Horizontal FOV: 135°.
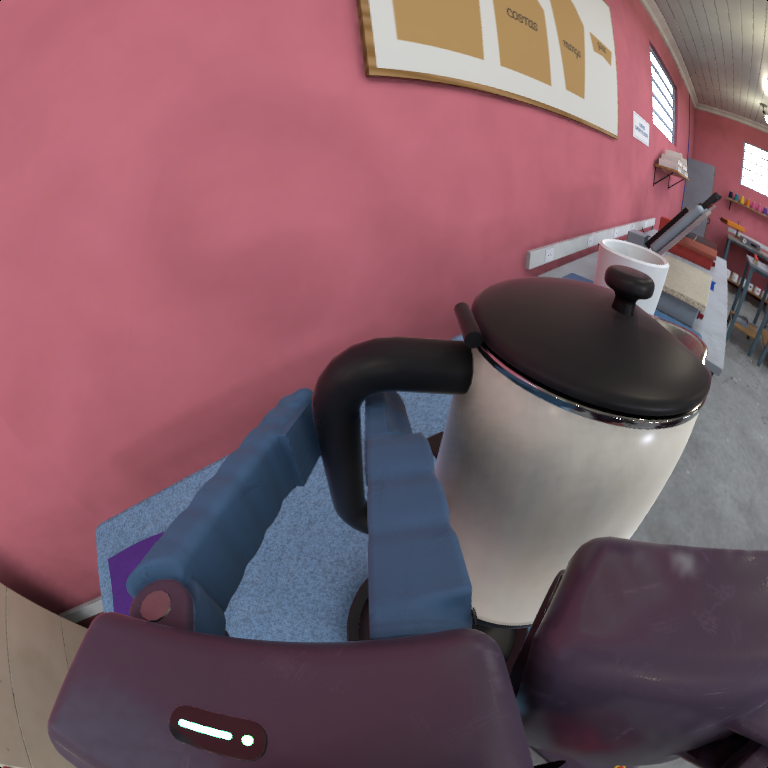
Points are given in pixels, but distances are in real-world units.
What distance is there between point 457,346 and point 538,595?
0.14m

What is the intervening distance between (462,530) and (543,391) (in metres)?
0.10

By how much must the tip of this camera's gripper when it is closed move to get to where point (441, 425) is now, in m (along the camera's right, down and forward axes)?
(0.095, 0.051, 0.293)

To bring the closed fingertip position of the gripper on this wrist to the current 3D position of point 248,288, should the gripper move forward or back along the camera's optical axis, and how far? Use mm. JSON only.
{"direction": "forward", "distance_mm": 380}

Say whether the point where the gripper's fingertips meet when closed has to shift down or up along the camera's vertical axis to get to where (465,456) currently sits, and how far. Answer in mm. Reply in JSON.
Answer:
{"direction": "down", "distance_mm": 21}

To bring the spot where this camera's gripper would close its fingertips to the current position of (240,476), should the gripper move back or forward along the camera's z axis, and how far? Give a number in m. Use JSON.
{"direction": "back", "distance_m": 0.079}

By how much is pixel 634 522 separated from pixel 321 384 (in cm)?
15.9

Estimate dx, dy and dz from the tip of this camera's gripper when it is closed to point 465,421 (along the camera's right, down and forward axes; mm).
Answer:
(44, 5, -55)

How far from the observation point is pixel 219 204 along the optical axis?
0.46 m

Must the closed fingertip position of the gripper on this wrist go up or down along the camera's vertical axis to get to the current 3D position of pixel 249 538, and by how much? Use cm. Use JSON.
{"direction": "down", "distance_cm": 4.9}

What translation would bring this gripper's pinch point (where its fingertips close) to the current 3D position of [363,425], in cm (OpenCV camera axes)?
(-2.3, 5.3, 30.9)

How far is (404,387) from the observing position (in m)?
0.14

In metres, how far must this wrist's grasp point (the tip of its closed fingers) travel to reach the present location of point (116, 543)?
0.49

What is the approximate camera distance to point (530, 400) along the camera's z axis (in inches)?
3.99

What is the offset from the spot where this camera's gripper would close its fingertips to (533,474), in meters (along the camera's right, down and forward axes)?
(0.064, 0.022, -0.085)

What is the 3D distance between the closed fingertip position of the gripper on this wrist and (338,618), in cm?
25.9

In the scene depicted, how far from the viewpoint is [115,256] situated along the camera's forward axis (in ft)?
1.27

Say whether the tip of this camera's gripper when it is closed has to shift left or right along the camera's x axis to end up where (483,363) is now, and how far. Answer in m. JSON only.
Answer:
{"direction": "right", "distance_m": 0.046}

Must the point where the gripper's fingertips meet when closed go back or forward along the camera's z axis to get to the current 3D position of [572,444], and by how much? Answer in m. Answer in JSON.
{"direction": "back", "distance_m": 0.099}

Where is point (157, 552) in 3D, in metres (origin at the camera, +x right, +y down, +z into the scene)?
(-0.071, 0.053, 0.075)
